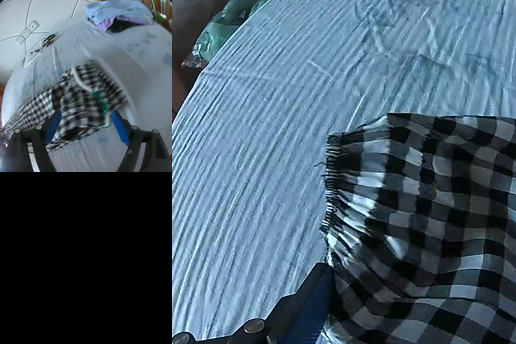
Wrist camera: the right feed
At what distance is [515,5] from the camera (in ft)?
0.867

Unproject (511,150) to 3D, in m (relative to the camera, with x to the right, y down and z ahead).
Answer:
(0.103, -0.014, 0.157)

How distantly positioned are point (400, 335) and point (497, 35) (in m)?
0.288

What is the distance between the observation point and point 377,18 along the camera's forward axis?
0.920 ft

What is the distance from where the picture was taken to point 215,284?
0.193m

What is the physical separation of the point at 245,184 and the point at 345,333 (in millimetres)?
149

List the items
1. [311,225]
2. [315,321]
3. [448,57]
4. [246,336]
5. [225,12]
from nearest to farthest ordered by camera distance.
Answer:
[246,336]
[315,321]
[311,225]
[448,57]
[225,12]

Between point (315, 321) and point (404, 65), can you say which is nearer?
point (315, 321)

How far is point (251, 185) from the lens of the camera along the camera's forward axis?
22.1 centimetres

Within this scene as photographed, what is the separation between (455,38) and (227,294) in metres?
0.301

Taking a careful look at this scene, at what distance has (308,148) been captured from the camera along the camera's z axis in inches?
8.80

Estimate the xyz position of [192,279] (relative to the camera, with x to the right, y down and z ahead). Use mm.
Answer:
(-128, 81, 199)

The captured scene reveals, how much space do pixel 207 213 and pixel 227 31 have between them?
524 mm

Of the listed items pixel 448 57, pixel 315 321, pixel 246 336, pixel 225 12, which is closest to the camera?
pixel 246 336

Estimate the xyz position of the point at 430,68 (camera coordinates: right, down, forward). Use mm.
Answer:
(73, -93, 235)

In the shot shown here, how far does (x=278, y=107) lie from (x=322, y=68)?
0.178 feet

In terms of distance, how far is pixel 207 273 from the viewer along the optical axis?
0.198 metres

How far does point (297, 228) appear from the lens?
0.651ft

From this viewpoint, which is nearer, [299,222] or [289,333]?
[289,333]

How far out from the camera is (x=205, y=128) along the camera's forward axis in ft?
0.858

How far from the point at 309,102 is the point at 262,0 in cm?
50.0

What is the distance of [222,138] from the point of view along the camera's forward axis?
0.819 ft

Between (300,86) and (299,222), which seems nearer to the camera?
(299,222)
